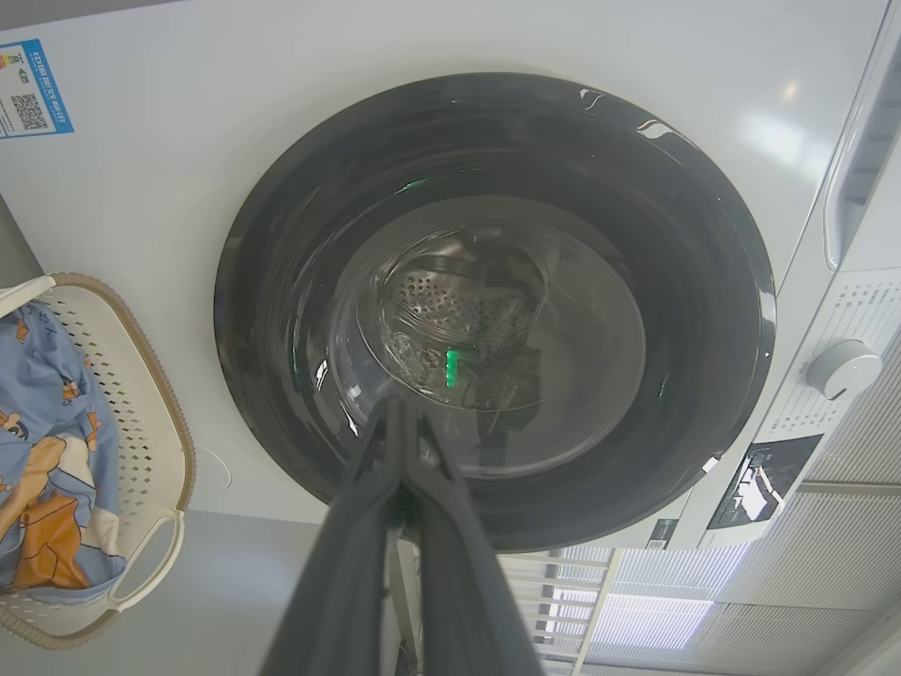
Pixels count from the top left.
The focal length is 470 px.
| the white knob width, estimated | 5.1 centimetres |
